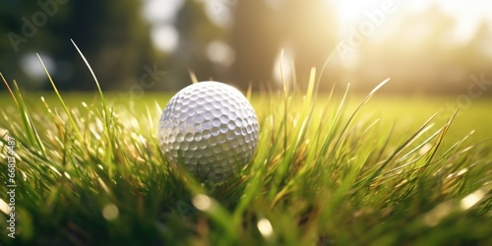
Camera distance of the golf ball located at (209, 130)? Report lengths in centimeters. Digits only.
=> 24.6
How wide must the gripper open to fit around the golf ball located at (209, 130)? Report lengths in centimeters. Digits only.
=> 4.2
